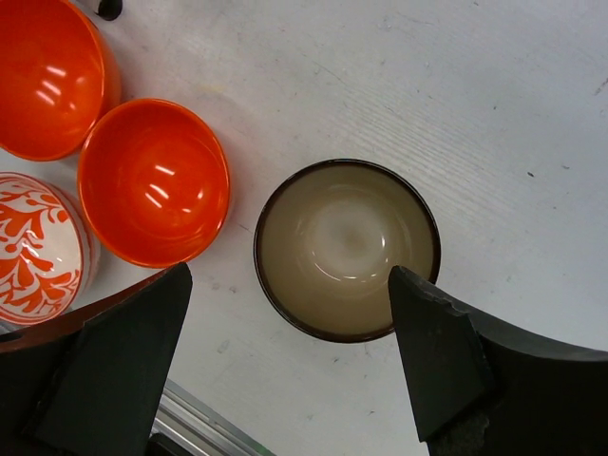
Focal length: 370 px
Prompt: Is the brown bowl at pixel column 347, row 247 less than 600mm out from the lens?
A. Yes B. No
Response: A

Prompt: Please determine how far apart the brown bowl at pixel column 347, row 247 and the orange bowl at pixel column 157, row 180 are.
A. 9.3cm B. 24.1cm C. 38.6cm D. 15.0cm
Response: D

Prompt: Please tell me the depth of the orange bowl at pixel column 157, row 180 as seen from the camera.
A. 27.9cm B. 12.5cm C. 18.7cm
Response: A

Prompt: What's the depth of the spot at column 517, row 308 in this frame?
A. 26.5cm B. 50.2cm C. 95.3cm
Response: A

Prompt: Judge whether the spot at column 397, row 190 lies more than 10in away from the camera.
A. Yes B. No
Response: B

